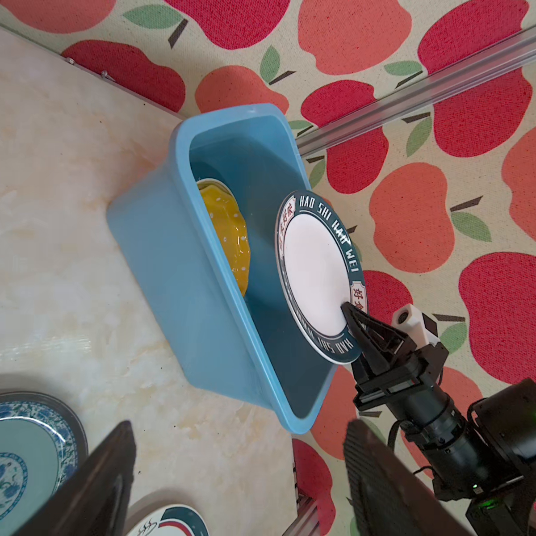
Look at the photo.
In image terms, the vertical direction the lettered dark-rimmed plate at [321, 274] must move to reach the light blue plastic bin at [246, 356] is down.
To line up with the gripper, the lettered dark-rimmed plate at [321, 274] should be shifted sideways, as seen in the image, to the left.
